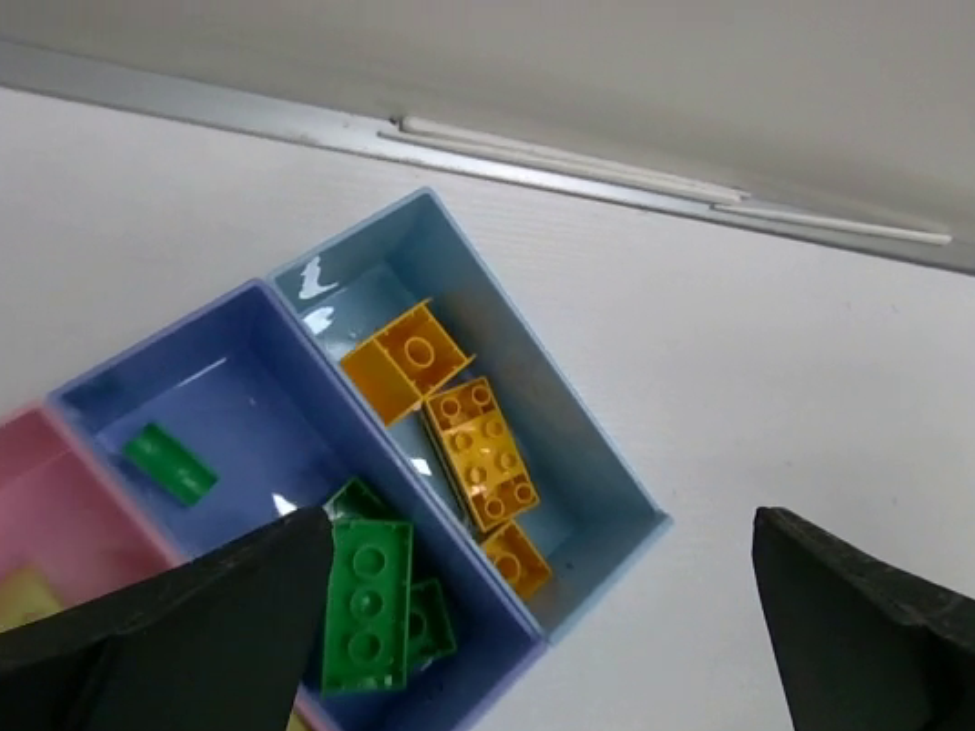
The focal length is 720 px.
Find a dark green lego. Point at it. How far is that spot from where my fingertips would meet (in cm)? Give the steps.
Where the fingertips would meet: at (536, 525), depth: about 14.9 cm
Dark green lego: at (367, 618), depth: about 26.9 cm
Ahead = object depth - fingertip depth = 26.9 - 14.9 = 12.0 cm
Right of the fingertips: about -6.9 cm
Down from the fingertips: about 4.8 cm
Straight-line distance = sqrt(ahead^2 + right^2 + down^2) = sqrt(12.0^2 + (-6.9)^2 + 4.8^2) = 14.7 cm
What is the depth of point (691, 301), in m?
0.413
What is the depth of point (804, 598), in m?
0.119
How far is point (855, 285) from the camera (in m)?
0.479
